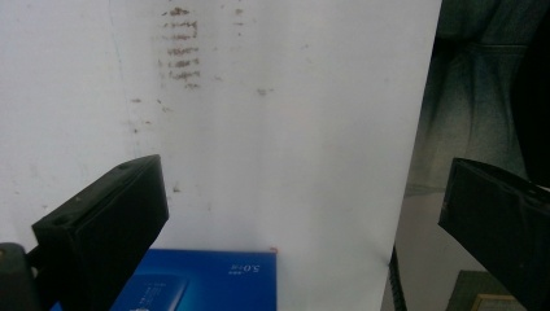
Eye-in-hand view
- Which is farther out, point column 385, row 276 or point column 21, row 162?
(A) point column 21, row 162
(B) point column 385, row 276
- B
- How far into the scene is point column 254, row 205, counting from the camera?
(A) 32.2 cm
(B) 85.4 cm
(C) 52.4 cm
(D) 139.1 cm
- A
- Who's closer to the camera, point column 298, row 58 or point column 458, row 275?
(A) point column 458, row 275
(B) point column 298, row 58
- B
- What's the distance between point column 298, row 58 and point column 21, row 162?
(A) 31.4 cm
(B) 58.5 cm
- A
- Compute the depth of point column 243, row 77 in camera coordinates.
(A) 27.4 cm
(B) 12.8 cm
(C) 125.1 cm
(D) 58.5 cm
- A
